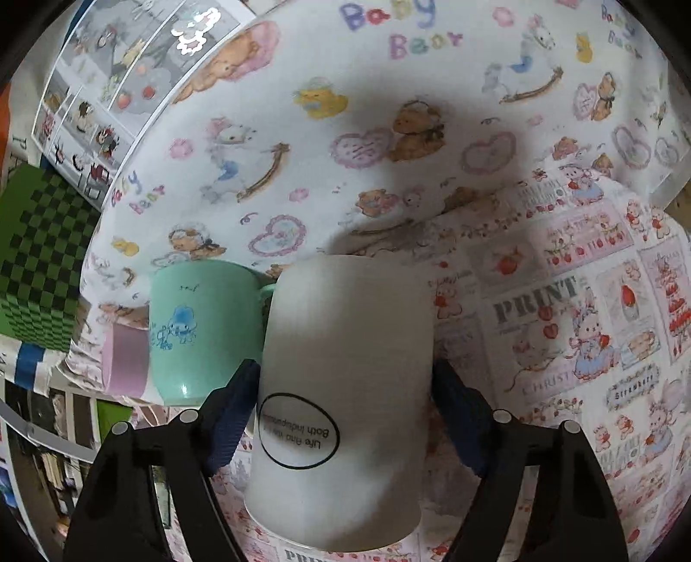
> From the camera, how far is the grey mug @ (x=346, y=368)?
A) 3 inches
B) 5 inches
A
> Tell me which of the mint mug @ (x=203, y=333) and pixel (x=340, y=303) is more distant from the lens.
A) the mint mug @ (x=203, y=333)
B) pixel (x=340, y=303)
A
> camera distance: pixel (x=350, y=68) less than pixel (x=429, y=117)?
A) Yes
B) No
A
